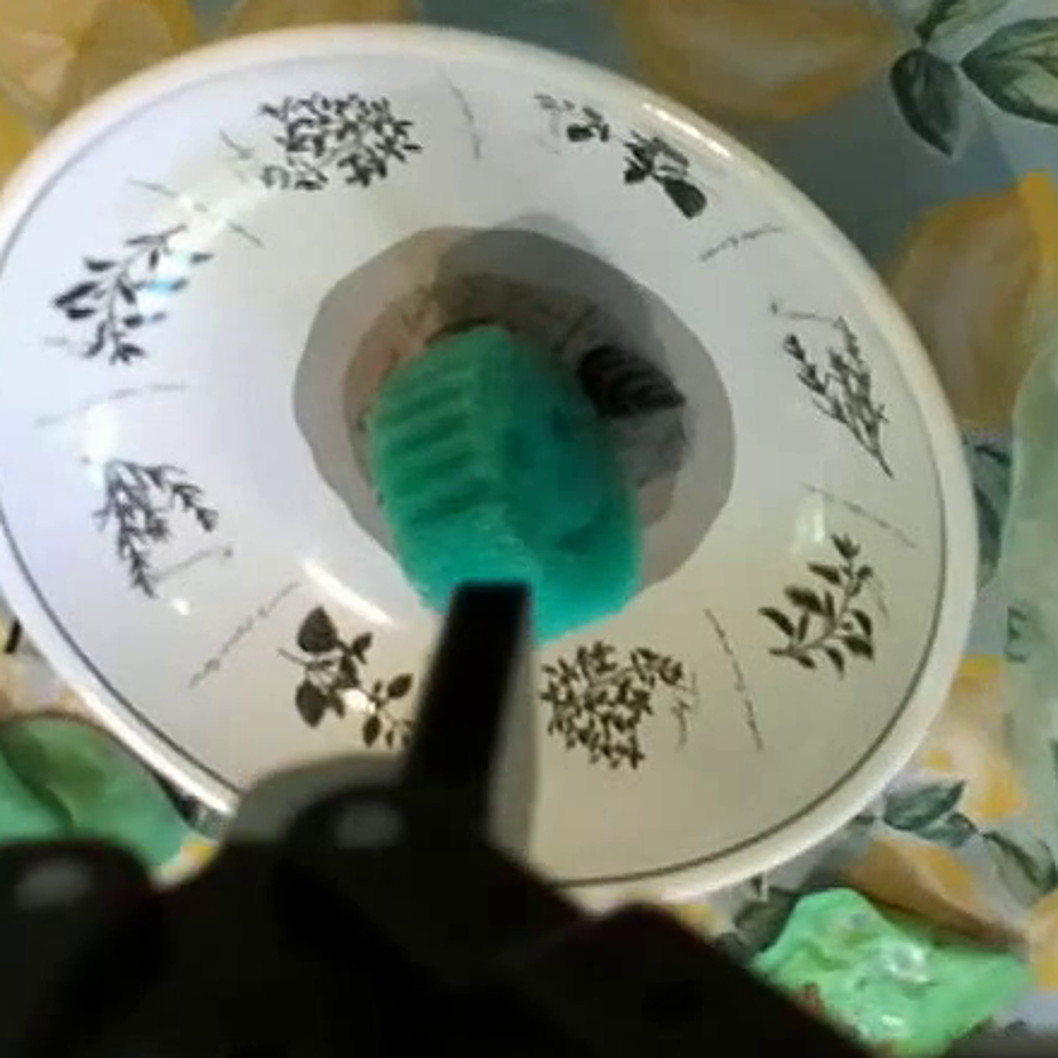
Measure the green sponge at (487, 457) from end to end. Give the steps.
Real span ≈ 9.7 cm
Opposite edges: (441, 343), (558, 635)
Span in the image = sqrt((558 - 441)^2 + (635 - 343)^2) = 315 px
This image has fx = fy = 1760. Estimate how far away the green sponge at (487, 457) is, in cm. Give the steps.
Depth = focal length * real span / span in the image = 1760 * 9.7 / 315 = 54.2 cm
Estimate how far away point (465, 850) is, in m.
0.113
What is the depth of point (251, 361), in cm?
60.1
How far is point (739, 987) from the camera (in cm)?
9.2
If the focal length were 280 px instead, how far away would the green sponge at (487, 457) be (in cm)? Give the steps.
Depth = focal length * real span / span in the image = 280 * 9.7 / 315 = 8.6 cm
